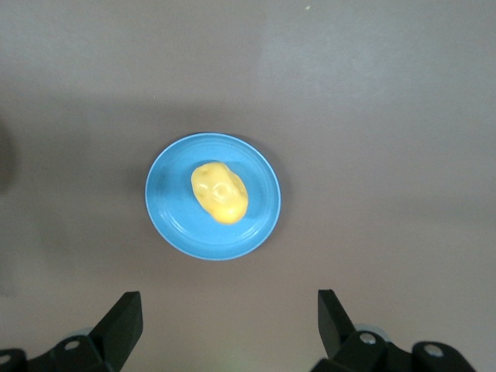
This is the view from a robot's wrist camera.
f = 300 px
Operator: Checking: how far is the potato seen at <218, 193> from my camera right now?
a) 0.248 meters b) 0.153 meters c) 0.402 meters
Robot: c) 0.402 meters
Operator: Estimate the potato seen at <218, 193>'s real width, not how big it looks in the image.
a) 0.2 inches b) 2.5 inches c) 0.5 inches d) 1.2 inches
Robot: b) 2.5 inches
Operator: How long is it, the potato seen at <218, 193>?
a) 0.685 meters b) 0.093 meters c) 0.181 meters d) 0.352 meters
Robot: b) 0.093 meters
